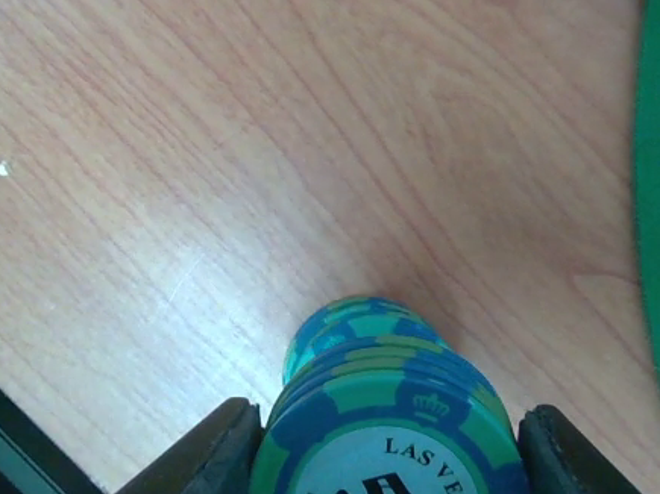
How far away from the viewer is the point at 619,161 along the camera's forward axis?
0.134m

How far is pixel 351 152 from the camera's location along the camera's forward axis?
14.1 centimetres

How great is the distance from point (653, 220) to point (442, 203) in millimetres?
50

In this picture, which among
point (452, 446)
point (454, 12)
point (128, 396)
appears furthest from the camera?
point (128, 396)

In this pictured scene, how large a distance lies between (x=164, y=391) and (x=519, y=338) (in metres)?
0.089

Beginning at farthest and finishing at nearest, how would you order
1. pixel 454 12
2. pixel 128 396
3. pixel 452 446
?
pixel 128 396, pixel 454 12, pixel 452 446

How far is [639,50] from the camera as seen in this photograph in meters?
0.129

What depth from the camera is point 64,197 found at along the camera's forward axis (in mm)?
150

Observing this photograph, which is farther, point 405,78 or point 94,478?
point 94,478

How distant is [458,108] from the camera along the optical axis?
13.6cm

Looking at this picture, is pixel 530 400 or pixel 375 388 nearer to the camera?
pixel 375 388

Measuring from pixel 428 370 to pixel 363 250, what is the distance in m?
0.064

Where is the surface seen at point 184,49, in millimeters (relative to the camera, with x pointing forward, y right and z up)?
(142, -34, 47)

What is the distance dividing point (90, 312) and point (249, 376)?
42 mm

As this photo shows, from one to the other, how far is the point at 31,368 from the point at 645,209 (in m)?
0.156

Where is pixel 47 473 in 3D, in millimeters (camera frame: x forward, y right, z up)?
(171, -76, -62)

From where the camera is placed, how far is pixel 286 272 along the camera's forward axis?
14.6cm

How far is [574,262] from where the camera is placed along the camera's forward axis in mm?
138

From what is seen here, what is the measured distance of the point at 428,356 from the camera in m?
0.086

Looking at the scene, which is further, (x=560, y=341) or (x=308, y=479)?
(x=560, y=341)

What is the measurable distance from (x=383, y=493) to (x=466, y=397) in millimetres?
17

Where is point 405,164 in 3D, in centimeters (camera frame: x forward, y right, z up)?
(14.0, 1.8, 2.0)

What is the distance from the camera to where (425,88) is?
137 millimetres
